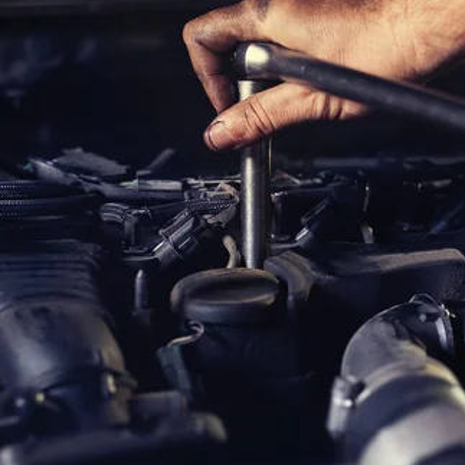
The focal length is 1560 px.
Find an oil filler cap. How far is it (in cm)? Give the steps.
Pixel: (229, 297)
Edge pixels: (172, 297), (282, 297)
Size in the image = 282 - 172 = 110 px
Physical size ~ 5.3 cm
Depth = focal length * physical size / size in the image = 1560 * 5.3 / 110 = 75.2 cm
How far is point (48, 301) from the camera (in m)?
0.730
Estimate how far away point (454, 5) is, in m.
0.891
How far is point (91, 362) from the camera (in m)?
0.688
